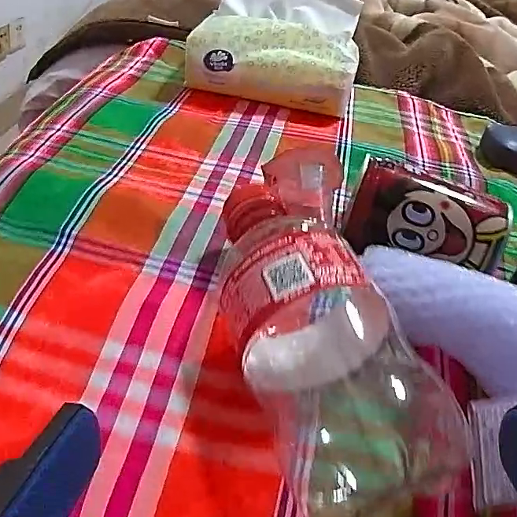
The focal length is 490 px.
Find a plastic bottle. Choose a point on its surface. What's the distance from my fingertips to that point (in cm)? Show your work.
Where the fingertips would meet: pixel (301, 394), depth ≈ 13.1 cm
Plastic bottle: pixel (371, 430), depth ≈ 13.4 cm
Forward = object depth - fingertip depth = 13.4 - 13.1 = 0.3 cm
Right of the fingertips ≈ 2.0 cm
Down from the fingertips ≈ 1.3 cm
Straight-line distance = √(forward² + right² + down²) = √(0.3² + 2.0² + 1.3²) = 2.4 cm
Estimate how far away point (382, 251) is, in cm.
21.3
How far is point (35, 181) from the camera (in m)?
0.250
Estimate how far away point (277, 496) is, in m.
0.160
